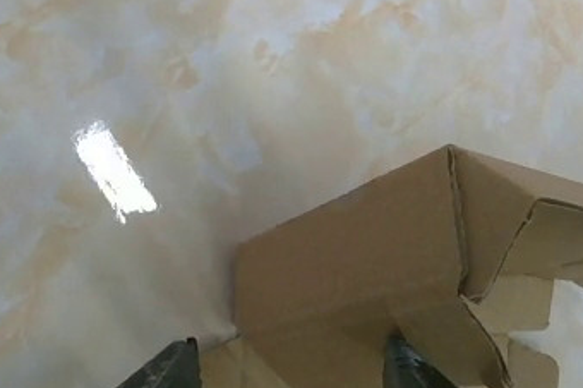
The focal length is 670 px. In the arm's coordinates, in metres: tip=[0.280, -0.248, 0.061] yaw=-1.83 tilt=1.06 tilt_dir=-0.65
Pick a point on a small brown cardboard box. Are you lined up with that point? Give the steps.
Small brown cardboard box: pixel (444, 253)
Where the gripper would land, going straight down: (197, 349)
Offset right in the image ≈ 0.014 m
Offset up in the image ≈ 0.021 m
Image right, in the arm's axes = (cos(yaw), sin(yaw)) = (cos(-1.83), sin(-1.83)) = (-0.256, -0.967)
Image up, in the arm's axes = (-sin(yaw), cos(yaw)) = (0.967, -0.256)
Move = offset right × image right + offset up × image up = 0.014 × (-0.256, -0.967) + 0.021 × (0.967, -0.256) = (0.017, -0.019) m
Target = tip + move = (0.280, -0.248) + (0.017, -0.019) = (0.297, -0.267) m
Length of the move = √(0.017² + (-0.019)²) = 0.025 m
Lined up (within 0.02 m)? 0.025 ≥ 0.02, so no
